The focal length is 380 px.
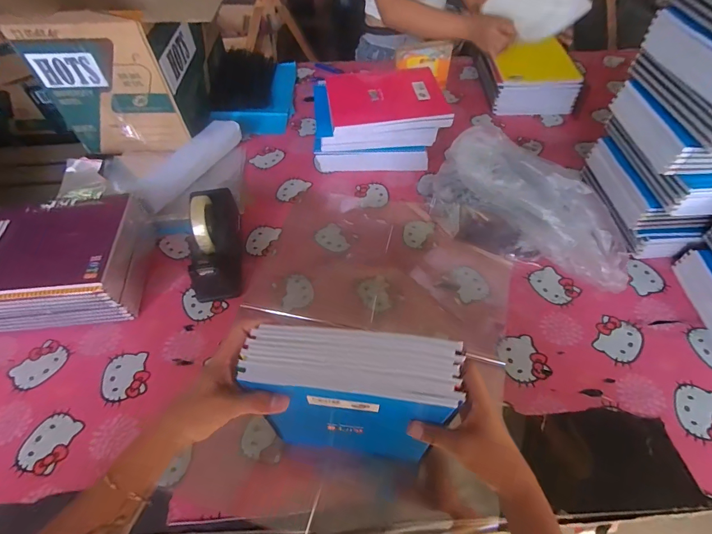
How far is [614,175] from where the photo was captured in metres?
0.75

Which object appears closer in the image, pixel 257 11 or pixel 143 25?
pixel 143 25

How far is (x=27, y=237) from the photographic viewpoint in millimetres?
692

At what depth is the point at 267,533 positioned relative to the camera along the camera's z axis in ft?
1.64

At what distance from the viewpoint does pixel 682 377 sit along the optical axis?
0.60 metres

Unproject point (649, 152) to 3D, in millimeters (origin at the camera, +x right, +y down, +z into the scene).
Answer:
(505, -197, 655)

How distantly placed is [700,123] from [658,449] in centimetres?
48.1

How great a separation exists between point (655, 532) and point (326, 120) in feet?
5.09

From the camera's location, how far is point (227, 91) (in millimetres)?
1116

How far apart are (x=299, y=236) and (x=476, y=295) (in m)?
0.37

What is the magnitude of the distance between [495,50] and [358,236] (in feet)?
1.91

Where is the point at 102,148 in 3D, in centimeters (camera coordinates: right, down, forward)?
(-63.2, -29.5, 95.2)

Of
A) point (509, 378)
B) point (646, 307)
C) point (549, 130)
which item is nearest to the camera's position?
point (509, 378)

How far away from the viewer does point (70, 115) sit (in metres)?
0.91

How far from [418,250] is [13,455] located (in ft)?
2.38

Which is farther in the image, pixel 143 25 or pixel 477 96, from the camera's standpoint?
pixel 477 96

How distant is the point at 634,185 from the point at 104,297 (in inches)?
36.99

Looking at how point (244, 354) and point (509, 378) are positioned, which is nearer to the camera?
point (244, 354)

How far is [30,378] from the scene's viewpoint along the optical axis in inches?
24.51

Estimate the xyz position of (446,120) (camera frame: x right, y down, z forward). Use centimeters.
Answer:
(19.2, -30.9, 80.5)

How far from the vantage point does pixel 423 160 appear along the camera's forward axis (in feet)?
2.91

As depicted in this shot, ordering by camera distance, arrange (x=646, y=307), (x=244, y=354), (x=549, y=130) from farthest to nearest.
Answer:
(x=549, y=130)
(x=646, y=307)
(x=244, y=354)

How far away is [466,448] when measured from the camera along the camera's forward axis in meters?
0.38
